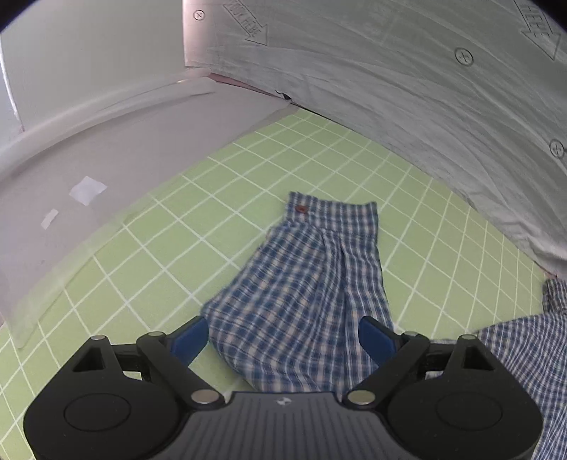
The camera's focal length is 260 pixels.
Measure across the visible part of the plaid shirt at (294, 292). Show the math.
Real size ≈ 14.1 cm
Edges: (222, 289), (385, 296)
Size in the image = √((385 - 222)² + (296 - 289)²) = 163 px
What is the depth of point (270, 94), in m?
0.46
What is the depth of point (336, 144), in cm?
36.7
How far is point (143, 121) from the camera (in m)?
0.37
